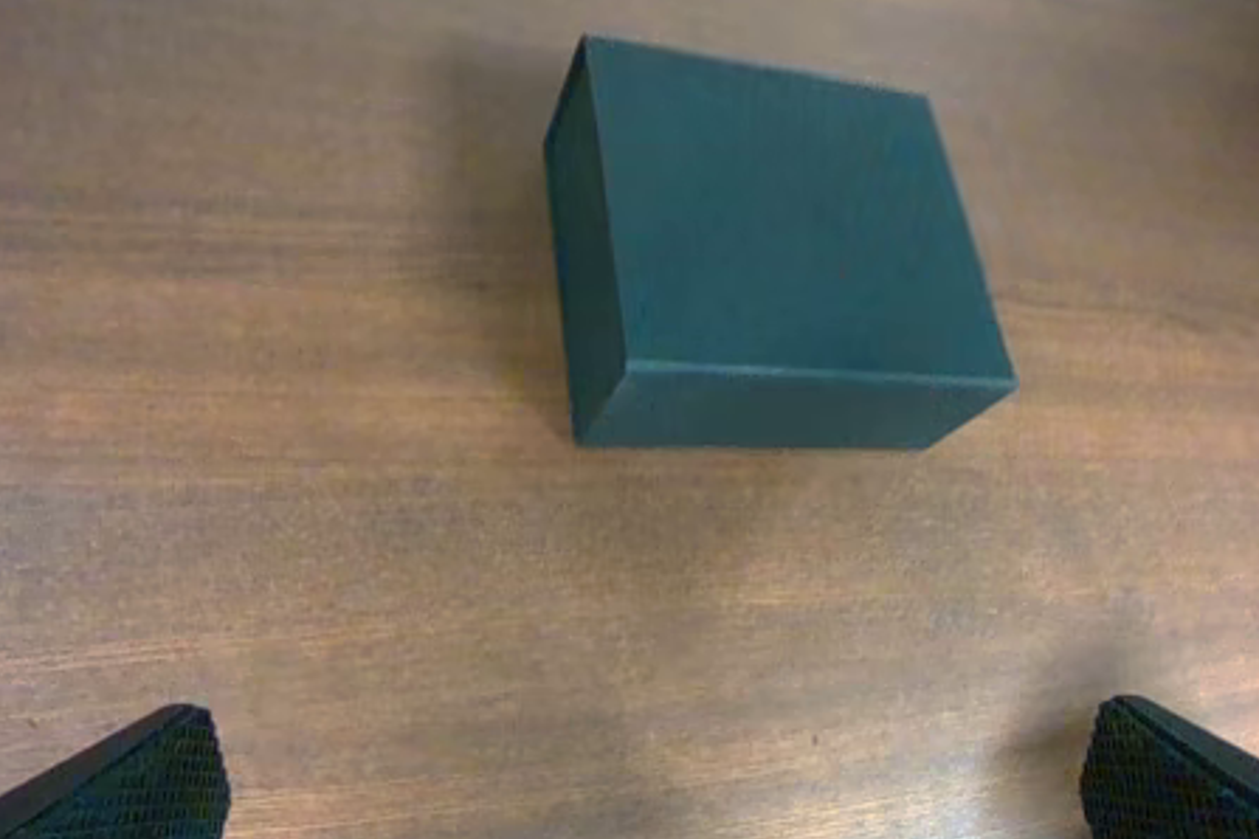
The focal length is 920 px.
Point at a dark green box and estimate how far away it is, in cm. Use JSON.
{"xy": [781, 322], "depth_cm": 40.6}
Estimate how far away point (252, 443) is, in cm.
39.0
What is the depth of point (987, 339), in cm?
44.8
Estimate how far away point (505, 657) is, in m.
0.391
